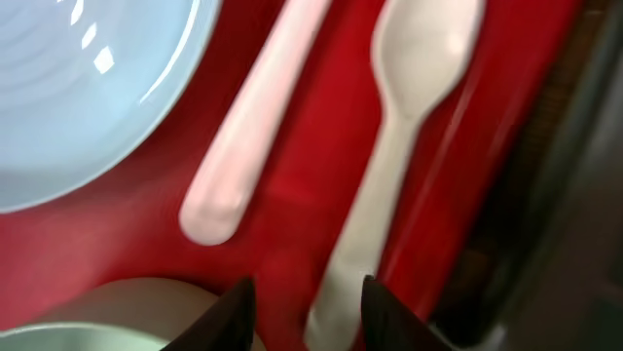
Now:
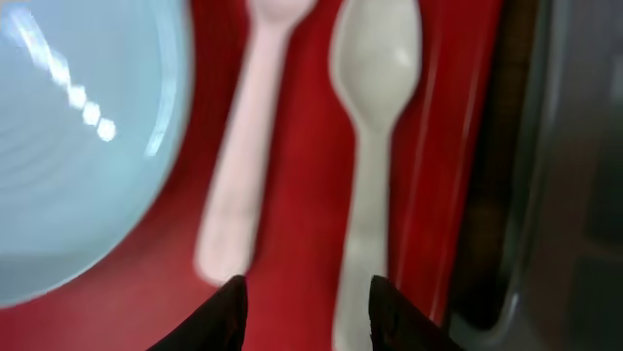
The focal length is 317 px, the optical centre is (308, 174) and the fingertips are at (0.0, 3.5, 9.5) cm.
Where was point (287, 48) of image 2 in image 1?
[329, 6]
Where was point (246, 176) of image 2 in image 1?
[252, 139]
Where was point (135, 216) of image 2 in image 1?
[122, 154]
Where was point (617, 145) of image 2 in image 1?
out of view
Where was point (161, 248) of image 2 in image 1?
[146, 193]
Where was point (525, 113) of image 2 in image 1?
[558, 138]
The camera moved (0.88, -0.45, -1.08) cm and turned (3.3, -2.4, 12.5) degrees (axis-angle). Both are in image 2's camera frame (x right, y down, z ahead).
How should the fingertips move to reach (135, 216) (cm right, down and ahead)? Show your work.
Match in image 1: (122, 154)
Lens distortion: small
Without the rotation = (122, 154) rotated by (-3.3, 2.4, -12.5) degrees = (141, 211)
Shift in x = 141 − 135 = 6 px, too small to triangulate
Depth by eye ≈ 12.0 cm
Right of the camera = (x − centre x) × depth ÷ focal length = (135 − 308) × 12.0 ÷ 317 = -6.5 cm
Down from the camera = (y − centre y) × depth ÷ focal length = (216 − 174) × 12.0 ÷ 317 = 1.6 cm
From the fingertips = (right, down, depth) − fingertips = (-6.5, 1.6, 12.0) − (0.0, 3.5, 9.5) = (-6.5, -1.9, 2.5) cm
Between the fingers? no
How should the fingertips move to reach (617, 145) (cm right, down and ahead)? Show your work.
Match in image 1: out of view, so can't triangulate
Depth by eye ≈ 12.6 cm
Right of the camera = (x − centre x) × depth ÷ focal length = (617 − 308) × 12.6 ÷ 317 = 12.3 cm
Down from the camera = (y − centre y) × depth ÷ focal length = (145 − 174) × 12.6 ÷ 317 = -1.2 cm
From the fingertips = (right, down, depth) − fingertips = (12.3, -1.2, 12.6) − (0.0, 3.5, 9.5) = (12.3, -4.7, 3.1) cm
Between the fingers? no
